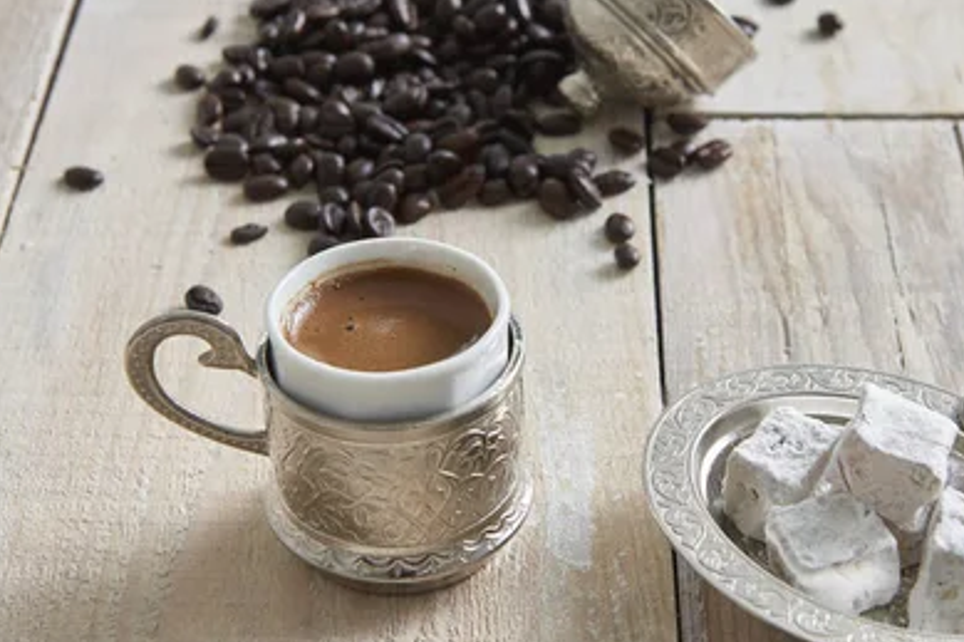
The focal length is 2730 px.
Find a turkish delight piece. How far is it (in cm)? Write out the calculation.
Pixel: (895, 457)
Endpoints: (878, 385), (910, 531)
Span in the image = √((910 − 878)² + (531 − 385)²) = 149 px
Physical span ≈ 3.4 cm
Depth = focal length × physical span ÷ span in the image = 2730 × 3.4 ÷ 149 = 62.3 cm
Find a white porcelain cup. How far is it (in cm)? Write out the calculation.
Pixel: (392, 382)
Endpoints: (271, 353), (506, 328)
Span in the image = √((506 − 271)² + (353 − 328)²) = 236 px
Physical span ≈ 5.4 cm
Depth = focal length × physical span ÷ span in the image = 2730 × 5.4 ÷ 236 = 62.5 cm
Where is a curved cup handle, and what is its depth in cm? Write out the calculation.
Pixel: (214, 360)
Endpoints: (149, 321), (261, 452)
Span in the image = √((261 − 149)² + (452 − 321)²) = 172 px
Physical span ≈ 4.0 cm
Depth = focal length × physical span ÷ span in the image = 2730 × 4.0 ÷ 172 = 63.5 cm
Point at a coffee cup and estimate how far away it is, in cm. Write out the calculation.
Pixel: (380, 459)
Endpoints: (162, 316), (524, 514)
Span in the image = √((524 − 162)² + (514 − 316)²) = 413 px
Physical span ≈ 9.6 cm
Depth = focal length × physical span ÷ span in the image = 2730 × 9.6 ÷ 413 = 63.5 cm
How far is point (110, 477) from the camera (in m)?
0.696
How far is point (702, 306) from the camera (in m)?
0.765
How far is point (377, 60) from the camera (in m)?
0.857
